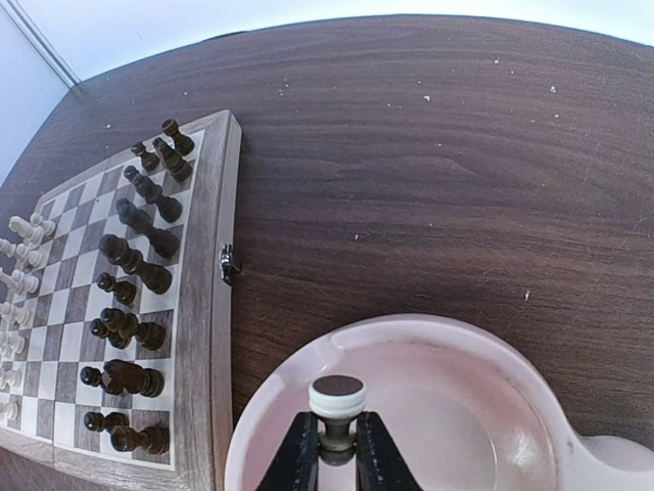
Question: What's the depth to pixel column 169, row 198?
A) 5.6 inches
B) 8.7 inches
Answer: B)

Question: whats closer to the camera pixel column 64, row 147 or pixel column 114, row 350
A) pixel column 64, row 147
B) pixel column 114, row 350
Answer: B)

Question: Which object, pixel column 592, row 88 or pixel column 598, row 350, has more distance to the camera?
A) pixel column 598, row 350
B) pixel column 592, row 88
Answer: B)

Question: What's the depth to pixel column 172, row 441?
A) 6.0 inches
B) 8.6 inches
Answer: A)

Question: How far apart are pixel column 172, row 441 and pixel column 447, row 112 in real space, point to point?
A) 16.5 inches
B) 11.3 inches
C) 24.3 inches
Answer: B)

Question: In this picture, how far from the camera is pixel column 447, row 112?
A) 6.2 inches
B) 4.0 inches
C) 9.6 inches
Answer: C)

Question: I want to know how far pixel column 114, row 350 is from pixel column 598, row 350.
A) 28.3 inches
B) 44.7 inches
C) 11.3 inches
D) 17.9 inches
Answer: C)

